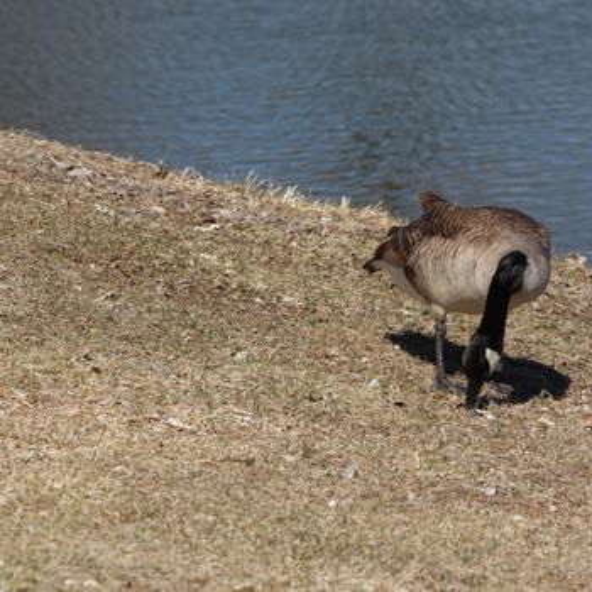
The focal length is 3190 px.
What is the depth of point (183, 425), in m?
17.31
